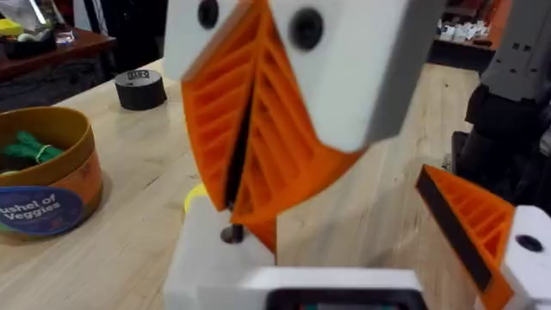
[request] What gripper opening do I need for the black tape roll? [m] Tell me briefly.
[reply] roughly 0.083 m
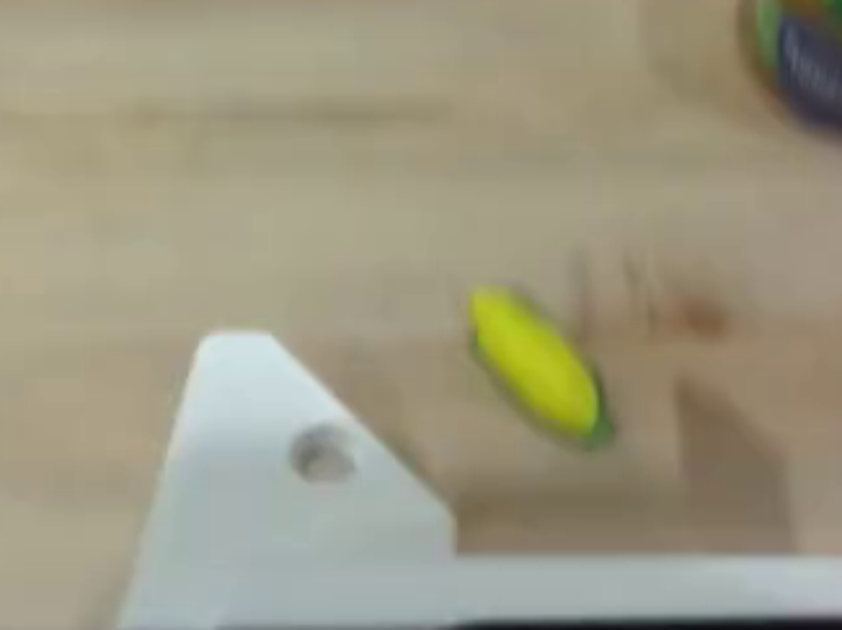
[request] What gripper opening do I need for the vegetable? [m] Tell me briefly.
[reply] roughly 0.041 m
